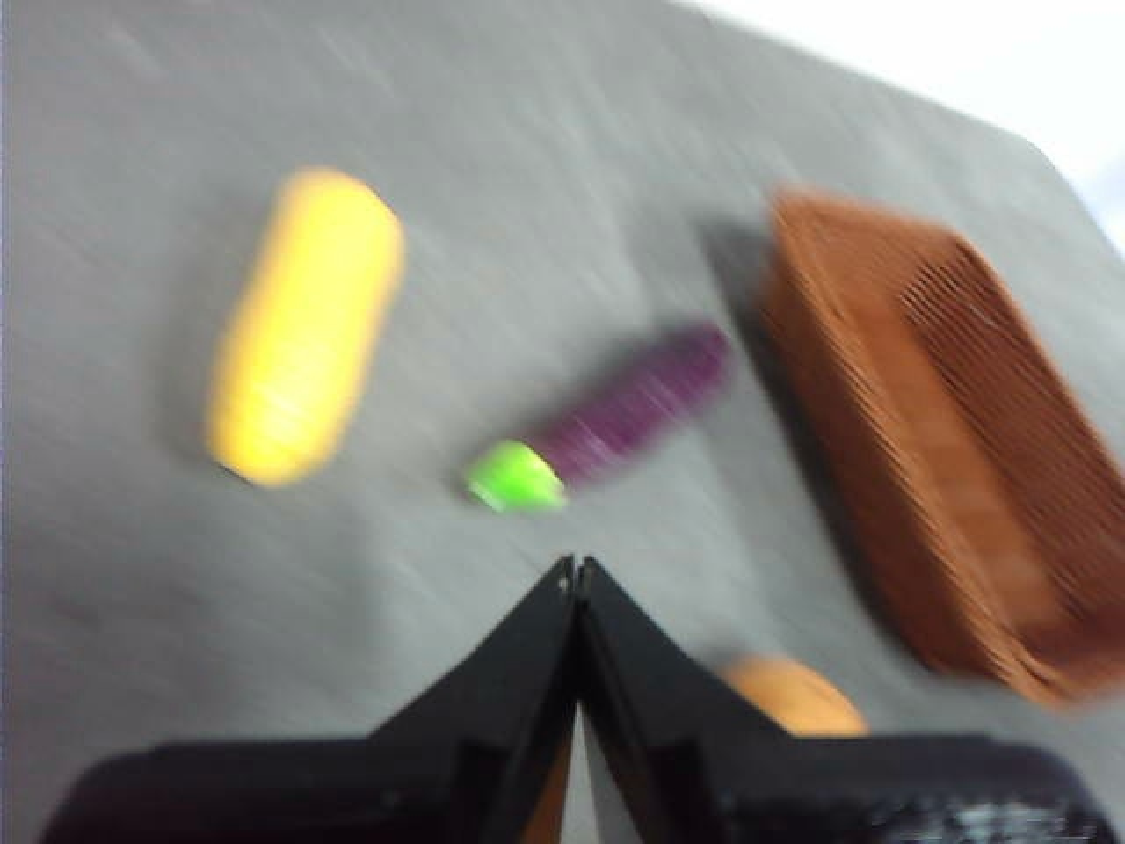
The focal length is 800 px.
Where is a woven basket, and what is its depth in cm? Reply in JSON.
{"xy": [981, 487], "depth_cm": 47.4}
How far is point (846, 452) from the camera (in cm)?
40.7
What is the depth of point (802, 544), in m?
0.391
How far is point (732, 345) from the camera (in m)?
0.454
